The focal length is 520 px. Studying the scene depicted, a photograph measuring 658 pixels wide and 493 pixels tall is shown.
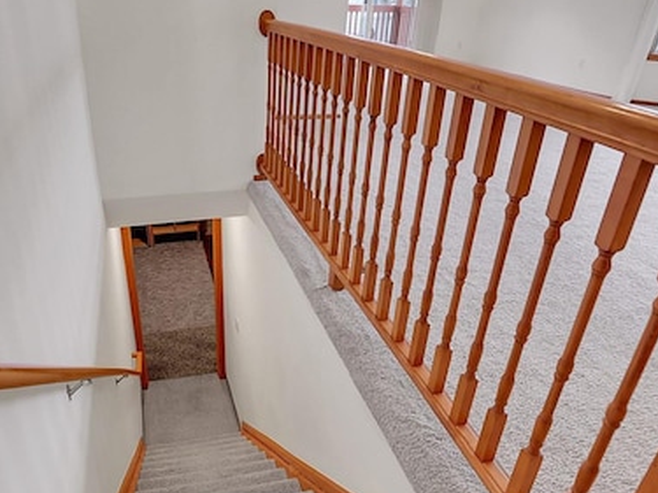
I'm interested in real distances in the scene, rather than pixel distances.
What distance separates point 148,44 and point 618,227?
2.63 m

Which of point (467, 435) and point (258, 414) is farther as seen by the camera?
point (258, 414)

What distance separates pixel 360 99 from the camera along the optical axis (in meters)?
1.73

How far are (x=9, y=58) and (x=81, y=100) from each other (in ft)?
4.56

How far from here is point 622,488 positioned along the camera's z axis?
132cm

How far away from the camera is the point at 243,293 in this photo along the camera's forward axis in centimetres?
409

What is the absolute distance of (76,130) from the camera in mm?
2332

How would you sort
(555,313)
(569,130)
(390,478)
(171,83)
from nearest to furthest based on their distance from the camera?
1. (569,130)
2. (390,478)
3. (555,313)
4. (171,83)

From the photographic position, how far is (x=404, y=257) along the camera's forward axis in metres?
2.27

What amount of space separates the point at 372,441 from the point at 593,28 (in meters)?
6.34

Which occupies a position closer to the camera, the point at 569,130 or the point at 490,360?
the point at 569,130

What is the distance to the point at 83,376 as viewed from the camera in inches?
59.5

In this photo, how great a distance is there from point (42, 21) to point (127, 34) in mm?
1093

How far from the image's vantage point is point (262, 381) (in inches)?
142

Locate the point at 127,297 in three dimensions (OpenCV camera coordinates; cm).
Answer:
(-183, 46, 452)

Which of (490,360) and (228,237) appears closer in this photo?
(490,360)

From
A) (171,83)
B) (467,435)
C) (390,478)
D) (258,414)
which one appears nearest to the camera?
(467,435)

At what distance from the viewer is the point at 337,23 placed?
3.32 m

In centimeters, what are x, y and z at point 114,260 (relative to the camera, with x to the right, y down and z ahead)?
(-160, 10, 371)

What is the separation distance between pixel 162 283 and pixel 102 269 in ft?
12.1

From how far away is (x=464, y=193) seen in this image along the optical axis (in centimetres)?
314

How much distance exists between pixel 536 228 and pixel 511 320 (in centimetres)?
92

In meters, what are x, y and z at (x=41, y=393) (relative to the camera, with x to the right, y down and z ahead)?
(-0.78, 0.40, 1.32)
